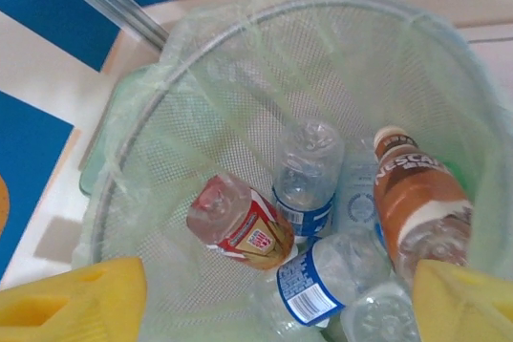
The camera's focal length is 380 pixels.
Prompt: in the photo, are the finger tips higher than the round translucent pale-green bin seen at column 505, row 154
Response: No.

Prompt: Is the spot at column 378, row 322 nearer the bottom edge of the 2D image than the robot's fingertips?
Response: Yes.

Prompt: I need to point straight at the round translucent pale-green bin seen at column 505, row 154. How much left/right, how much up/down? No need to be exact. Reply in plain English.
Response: Needs 9 cm right and 0 cm up to point at the round translucent pale-green bin seen at column 505, row 154.

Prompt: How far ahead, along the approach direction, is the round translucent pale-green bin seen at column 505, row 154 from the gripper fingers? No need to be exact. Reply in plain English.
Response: 6 cm along the approach axis.

